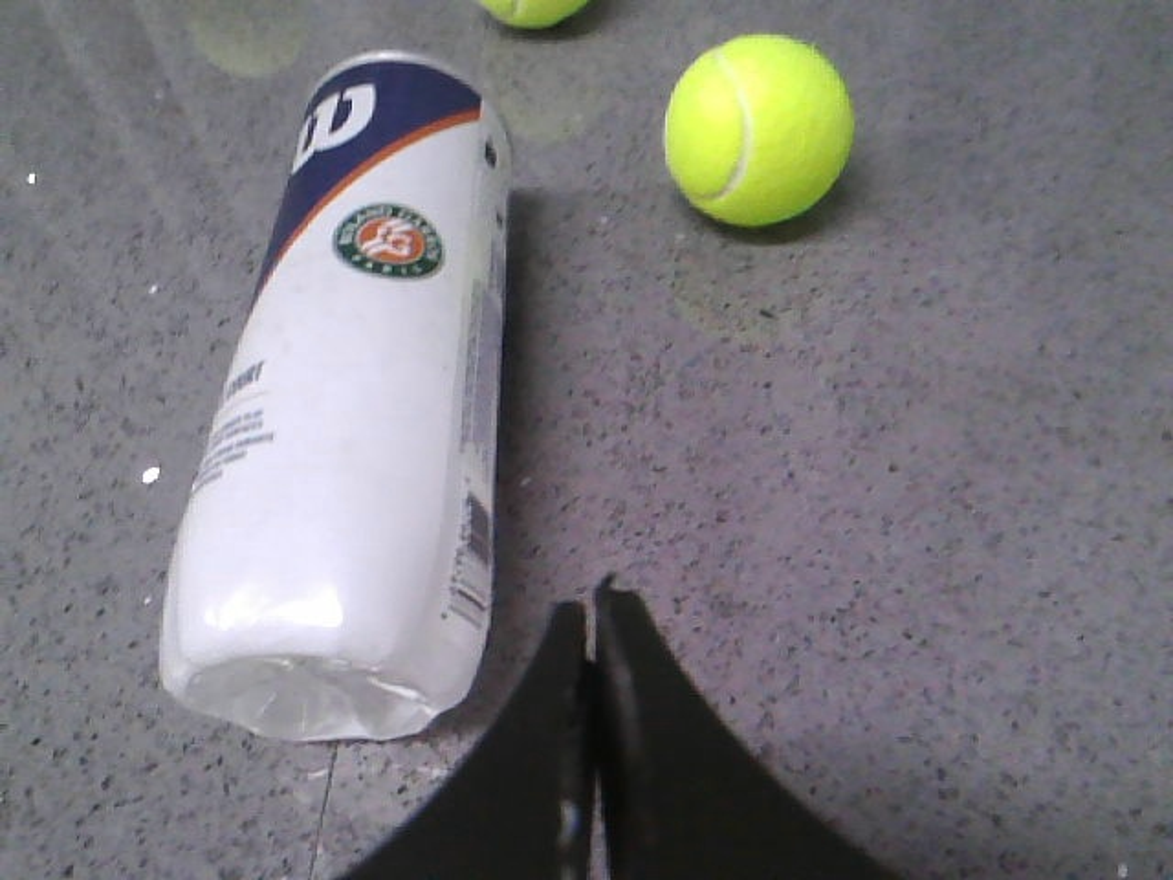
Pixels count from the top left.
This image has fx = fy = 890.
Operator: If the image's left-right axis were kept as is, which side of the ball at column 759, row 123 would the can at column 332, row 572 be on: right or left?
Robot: left
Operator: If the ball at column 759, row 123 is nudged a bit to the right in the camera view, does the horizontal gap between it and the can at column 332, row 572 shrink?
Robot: no
